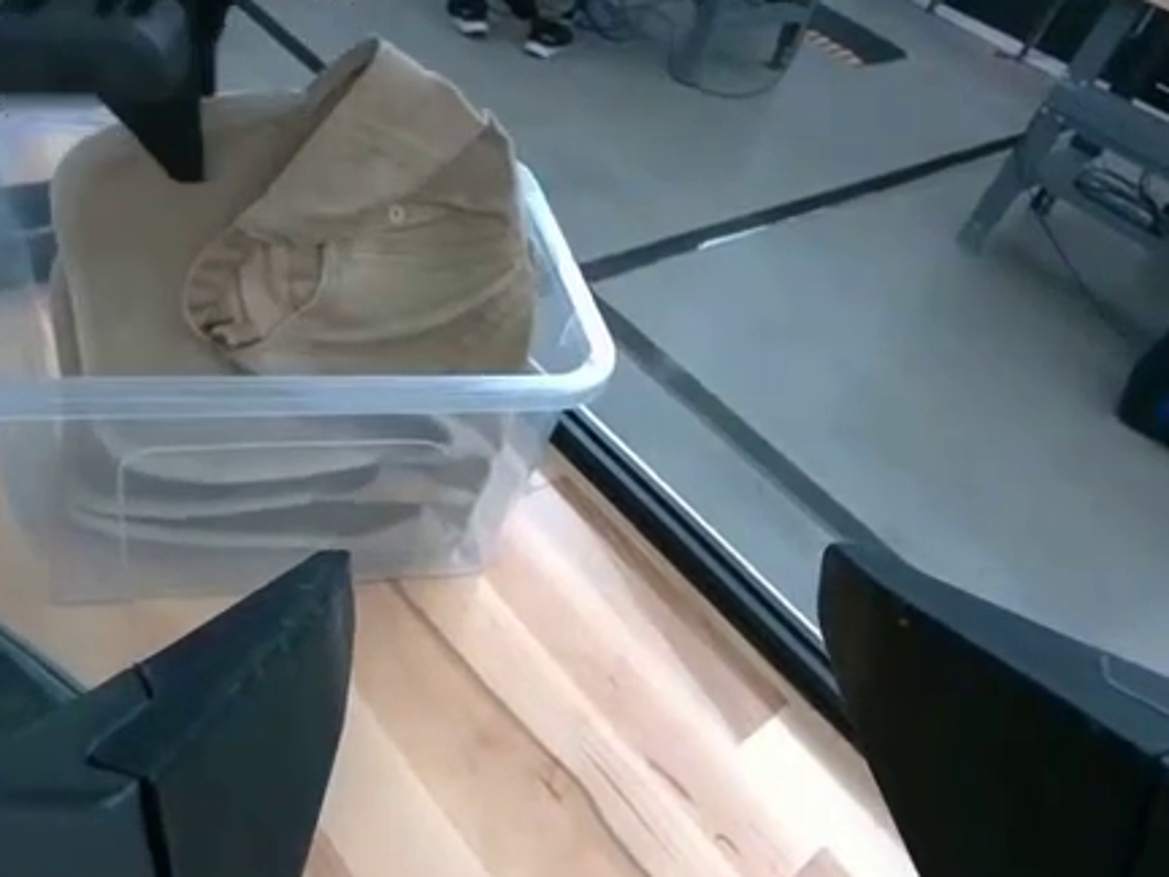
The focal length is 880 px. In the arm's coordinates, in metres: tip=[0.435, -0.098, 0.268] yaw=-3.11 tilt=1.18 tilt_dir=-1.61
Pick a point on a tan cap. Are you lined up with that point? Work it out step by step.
Tan cap: at (372, 220)
Where the gripper would land, going straight down: below the picture
Offset right in the picture ≈ -0.059 m
Offset up in the picture ≈ 0.286 m
Picture right, in the arm's axes = (cos(yaw), sin(yaw)) = (cos(-3.11), sin(-3.11)) = (-1.000, -0.032)
Picture up, in the arm's axes = (-sin(yaw), cos(yaw)) = (0.032, -1.000)
Move = offset right · picture right + offset up · picture up = -0.059 · (-1.000, -0.032) + 0.286 · (0.032, -1.000) = (0.068, -0.284) m
Goal = tip + move = (0.435, -0.098) + (0.068, -0.284) = (0.503, -0.382) m
Length of the move = √(0.068² + (-0.284)²) = 0.292 m
Lined up (within 0.02 m)? 0.292 ≥ 0.02, so no
